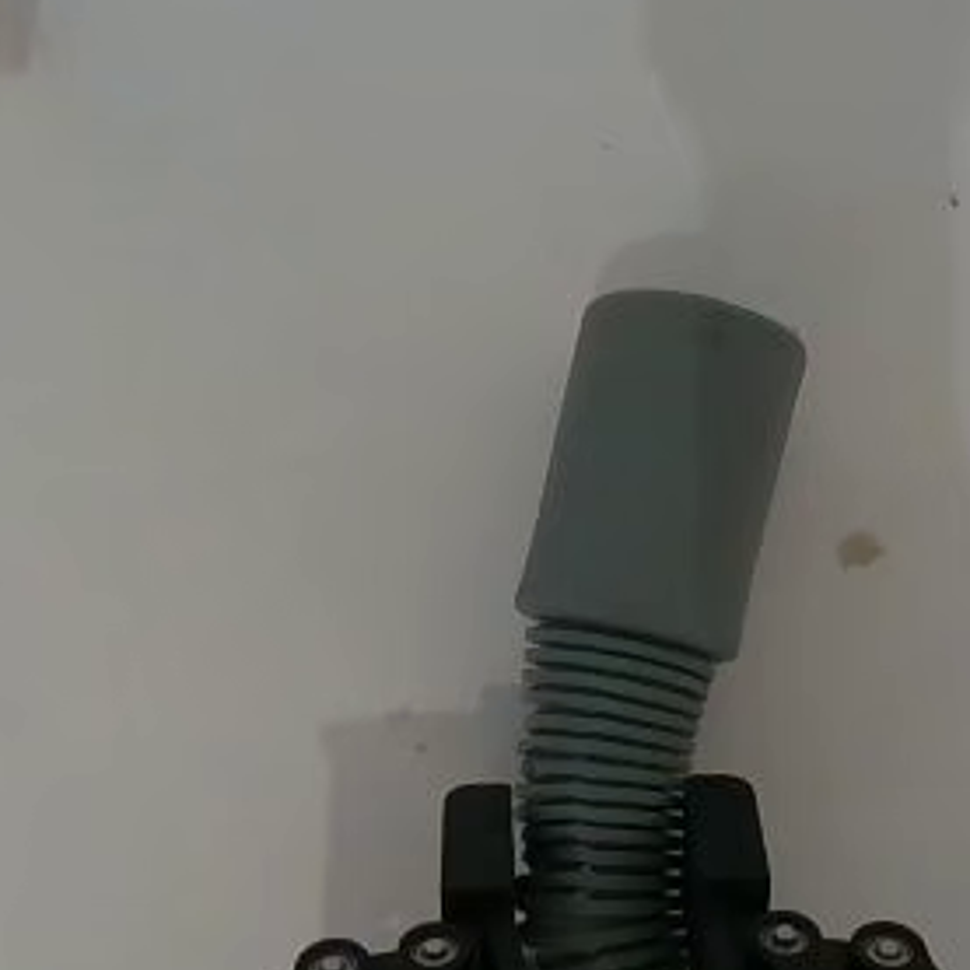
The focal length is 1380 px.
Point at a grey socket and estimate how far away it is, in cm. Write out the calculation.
Pixel: (670, 460)
Edge pixels: (624, 629), (704, 298)
Apparent span = √((704 − 624)² + (629 − 298)²) = 341 px
True span ≈ 4.2 cm
Depth = focal length × true span / apparent span = 1380 × 4.2 / 341 = 17.0 cm
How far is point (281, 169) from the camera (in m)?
0.19
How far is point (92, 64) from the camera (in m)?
0.19
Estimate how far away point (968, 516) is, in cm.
17.8
